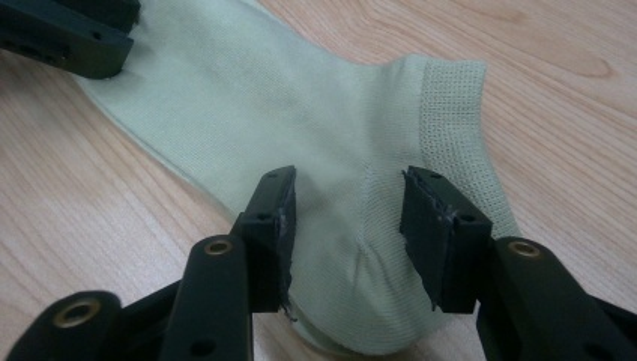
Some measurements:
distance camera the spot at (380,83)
Approximately 103 millimeters.
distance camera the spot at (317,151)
Approximately 101 millimeters.
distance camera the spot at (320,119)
Approximately 103 millimeters.
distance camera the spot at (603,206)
Approximately 114 millimeters.
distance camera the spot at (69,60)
Approximately 121 millimeters.
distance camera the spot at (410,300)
Approximately 86 millimeters.
